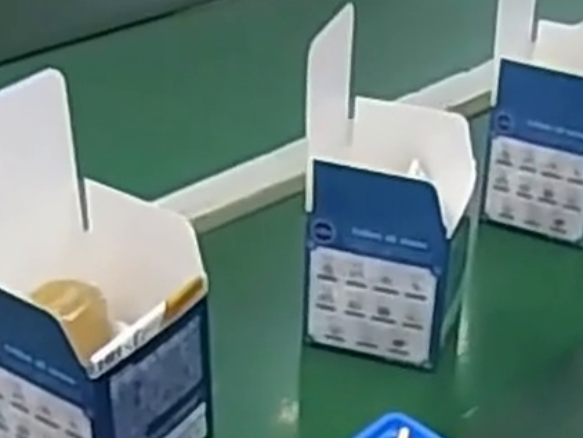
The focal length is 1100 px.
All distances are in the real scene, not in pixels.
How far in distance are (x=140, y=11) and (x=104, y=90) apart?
0.094m

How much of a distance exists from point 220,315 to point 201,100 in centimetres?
41.6

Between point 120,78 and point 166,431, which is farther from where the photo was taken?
point 120,78

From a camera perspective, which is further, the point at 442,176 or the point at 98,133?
the point at 98,133

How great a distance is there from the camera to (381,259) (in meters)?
0.606

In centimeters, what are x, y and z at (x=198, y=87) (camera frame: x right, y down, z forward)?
(-10.4, -14.7, 125.8)

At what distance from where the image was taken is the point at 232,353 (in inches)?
35.99

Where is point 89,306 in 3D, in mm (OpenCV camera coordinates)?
(-94, 41, 520)

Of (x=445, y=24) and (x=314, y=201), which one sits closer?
(x=314, y=201)

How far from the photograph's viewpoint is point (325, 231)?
61.0 cm

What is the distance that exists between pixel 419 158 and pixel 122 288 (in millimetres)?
192

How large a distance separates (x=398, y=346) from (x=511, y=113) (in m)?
0.197

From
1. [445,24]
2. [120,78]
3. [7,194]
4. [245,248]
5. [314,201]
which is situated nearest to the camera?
[7,194]

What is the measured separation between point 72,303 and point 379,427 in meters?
0.154

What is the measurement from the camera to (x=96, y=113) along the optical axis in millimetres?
1213

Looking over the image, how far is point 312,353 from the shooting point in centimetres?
65.0

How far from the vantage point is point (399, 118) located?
65.4 cm

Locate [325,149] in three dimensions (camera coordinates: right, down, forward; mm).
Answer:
(19, -38, 601)

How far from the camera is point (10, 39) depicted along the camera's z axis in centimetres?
116.2

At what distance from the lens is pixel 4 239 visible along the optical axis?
0.526m

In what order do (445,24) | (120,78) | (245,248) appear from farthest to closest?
(445,24), (120,78), (245,248)

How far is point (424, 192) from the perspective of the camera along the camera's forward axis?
57.5 centimetres

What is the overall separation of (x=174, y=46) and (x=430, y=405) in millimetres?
696
